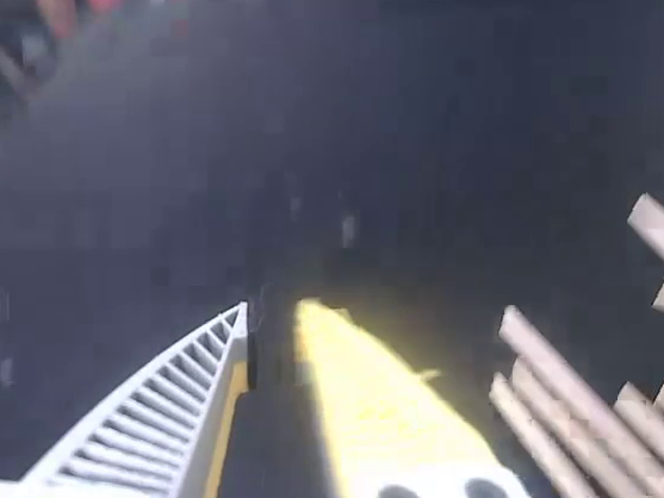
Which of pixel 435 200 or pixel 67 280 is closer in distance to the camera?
pixel 435 200

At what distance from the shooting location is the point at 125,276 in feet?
1.07

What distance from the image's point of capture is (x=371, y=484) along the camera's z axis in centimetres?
7.8

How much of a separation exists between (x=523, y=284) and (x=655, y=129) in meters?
0.11

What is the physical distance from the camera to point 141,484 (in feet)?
0.26

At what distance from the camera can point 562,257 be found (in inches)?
10.18

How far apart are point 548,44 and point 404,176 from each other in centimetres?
12.6

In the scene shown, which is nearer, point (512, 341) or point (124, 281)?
point (512, 341)

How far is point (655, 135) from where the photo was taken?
28.2cm

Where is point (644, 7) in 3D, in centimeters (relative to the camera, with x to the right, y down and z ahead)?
(18.8, -14.6, 33.3)

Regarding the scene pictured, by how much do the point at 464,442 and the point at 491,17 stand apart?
1.123 ft

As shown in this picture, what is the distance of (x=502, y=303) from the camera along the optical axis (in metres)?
0.25

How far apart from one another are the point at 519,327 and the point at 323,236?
11.2 centimetres

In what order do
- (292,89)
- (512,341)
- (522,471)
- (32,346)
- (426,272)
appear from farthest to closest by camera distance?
1. (292,89)
2. (32,346)
3. (426,272)
4. (512,341)
5. (522,471)

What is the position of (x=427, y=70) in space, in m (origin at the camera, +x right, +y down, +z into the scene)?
(0.061, -0.115, 0.352)

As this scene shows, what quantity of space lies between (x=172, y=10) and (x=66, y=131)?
0.507ft

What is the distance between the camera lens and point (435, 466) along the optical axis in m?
0.08

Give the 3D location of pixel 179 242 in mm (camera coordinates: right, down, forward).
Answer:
(-94, -4, 328)

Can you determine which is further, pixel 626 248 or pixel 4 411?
pixel 4 411

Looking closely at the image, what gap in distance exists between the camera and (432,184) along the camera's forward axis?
0.30m

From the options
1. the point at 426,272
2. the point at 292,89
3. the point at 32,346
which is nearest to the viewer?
the point at 426,272

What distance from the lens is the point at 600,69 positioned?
31.6cm

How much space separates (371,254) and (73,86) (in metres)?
0.34
